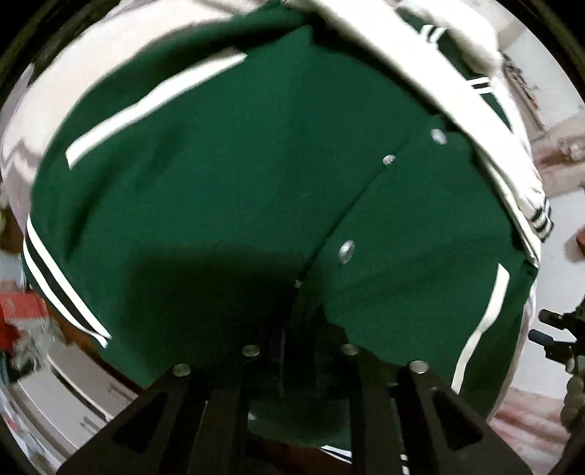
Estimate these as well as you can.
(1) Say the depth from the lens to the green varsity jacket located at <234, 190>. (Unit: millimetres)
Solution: 124
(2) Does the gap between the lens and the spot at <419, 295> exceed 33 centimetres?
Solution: nope
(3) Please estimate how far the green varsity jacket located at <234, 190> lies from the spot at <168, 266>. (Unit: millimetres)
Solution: 60
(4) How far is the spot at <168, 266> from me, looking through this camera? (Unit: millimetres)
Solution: 115
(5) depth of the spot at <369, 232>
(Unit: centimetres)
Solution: 13.4
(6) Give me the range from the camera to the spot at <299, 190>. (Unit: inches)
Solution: 5.2
